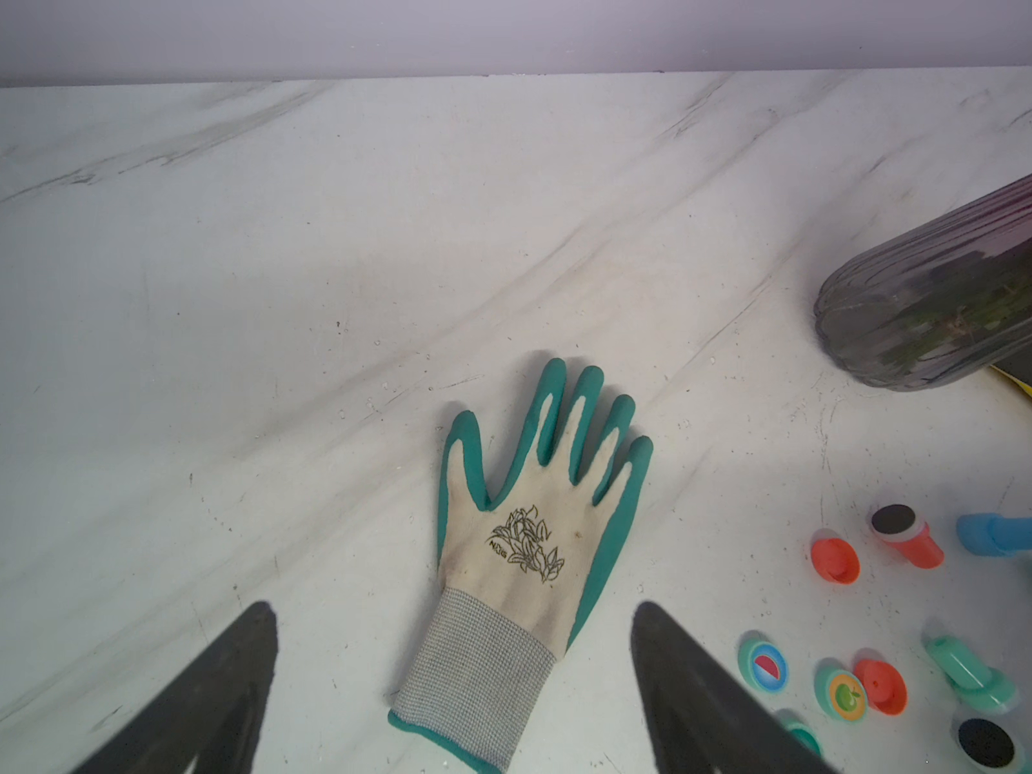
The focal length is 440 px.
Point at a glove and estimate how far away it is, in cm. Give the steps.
Pixel: (520, 536)
Opposite edges: (437, 540), (603, 588)
Size in pixels = √((603 − 437)² + (588 − 540)²) = 173 px
Physical size ≈ 10.2 cm
Depth = focal length × physical size ÷ size in pixels = 440 × 10.2 ÷ 173 = 25.9 cm
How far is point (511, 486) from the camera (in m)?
0.27
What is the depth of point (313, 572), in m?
0.26
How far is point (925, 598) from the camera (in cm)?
28.6
